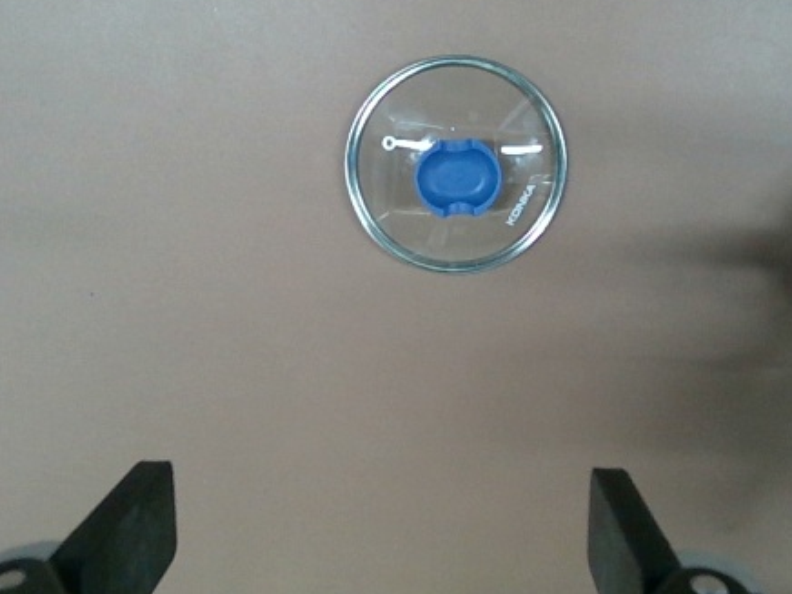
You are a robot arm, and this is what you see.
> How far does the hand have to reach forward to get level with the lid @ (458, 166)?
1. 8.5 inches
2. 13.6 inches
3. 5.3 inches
2. 13.6 inches
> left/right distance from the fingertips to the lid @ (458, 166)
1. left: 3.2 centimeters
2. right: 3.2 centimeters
2. right: 3.2 centimeters
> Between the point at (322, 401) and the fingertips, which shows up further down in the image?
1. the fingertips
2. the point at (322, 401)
1. the fingertips
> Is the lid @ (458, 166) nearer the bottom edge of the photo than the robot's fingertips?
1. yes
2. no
2. no
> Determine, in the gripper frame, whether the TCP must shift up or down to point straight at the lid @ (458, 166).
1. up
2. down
1. up
